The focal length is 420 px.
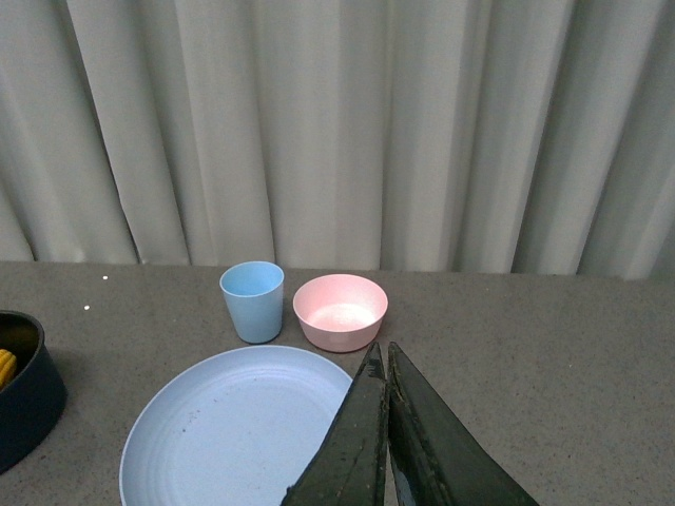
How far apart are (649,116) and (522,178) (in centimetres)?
17.5

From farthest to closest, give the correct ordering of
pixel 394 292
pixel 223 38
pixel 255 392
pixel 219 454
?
pixel 394 292 > pixel 223 38 > pixel 255 392 > pixel 219 454

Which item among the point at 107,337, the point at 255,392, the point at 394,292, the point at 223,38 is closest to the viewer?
the point at 255,392

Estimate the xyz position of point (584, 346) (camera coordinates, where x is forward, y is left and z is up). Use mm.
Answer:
(518, -307, -110)

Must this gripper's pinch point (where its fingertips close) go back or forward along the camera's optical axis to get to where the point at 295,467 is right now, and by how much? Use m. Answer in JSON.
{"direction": "forward", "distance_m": 0.272}

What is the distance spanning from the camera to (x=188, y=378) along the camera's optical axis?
44.2 centimetres

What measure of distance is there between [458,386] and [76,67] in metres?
0.626

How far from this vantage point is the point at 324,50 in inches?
19.97

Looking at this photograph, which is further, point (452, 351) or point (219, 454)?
point (452, 351)

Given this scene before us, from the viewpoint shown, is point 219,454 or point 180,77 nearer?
point 219,454

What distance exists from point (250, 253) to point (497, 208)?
38.7 cm

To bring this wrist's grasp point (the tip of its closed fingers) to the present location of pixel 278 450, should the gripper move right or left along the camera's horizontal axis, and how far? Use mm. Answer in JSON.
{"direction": "left", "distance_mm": 63}

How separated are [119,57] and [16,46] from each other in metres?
0.129

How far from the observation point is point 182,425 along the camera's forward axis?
0.414m

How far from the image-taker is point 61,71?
1.766 feet

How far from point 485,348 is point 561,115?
13.26 inches

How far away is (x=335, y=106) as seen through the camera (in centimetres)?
53.9

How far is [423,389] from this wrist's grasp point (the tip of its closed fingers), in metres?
0.021

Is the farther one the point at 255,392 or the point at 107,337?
the point at 107,337

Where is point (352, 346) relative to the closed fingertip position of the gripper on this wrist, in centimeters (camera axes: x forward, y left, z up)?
(40.5, -1.0, -8.3)

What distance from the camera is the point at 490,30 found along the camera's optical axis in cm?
52.8

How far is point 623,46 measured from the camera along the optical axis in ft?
1.631

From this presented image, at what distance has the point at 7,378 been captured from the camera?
0.448 metres

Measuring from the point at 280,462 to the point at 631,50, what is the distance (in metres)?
0.604

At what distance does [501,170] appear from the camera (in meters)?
0.598

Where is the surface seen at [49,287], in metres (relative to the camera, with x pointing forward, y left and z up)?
(0.642, 0.446, -0.045)

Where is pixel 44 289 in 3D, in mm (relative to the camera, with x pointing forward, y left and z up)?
(639, 451, -48)
